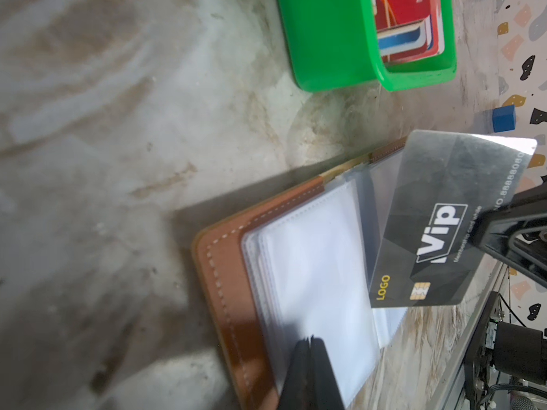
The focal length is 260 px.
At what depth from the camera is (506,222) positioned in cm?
10.1

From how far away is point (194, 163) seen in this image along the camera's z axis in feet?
0.275

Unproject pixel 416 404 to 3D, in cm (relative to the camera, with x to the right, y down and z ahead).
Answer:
(11.3, 14.7, 19.4)

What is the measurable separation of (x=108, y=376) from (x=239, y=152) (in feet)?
0.218

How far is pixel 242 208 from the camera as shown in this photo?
94 millimetres

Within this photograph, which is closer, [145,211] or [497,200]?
[145,211]

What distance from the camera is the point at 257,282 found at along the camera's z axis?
88 mm

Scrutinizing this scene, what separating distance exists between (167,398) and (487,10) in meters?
0.595

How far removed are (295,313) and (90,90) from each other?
8.6 cm

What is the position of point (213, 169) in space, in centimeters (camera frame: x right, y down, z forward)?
(-1.8, -1.0, 8.8)

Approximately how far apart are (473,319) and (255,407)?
1.184 feet

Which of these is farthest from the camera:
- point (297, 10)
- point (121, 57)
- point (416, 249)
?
point (416, 249)

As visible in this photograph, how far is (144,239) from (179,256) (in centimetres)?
1.0

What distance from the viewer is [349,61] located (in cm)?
8.3

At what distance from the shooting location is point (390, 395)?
0.540 ft

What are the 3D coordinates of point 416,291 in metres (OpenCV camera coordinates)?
(0.074, 0.042, 0.128)

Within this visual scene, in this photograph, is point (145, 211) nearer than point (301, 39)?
Yes

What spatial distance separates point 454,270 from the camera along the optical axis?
12.1 centimetres

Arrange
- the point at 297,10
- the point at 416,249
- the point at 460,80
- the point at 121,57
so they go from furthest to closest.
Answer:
the point at 460,80, the point at 416,249, the point at 297,10, the point at 121,57

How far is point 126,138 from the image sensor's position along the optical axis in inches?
2.88

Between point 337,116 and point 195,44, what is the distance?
7.1cm

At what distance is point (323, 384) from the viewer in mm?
70

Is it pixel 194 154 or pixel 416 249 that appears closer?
pixel 194 154
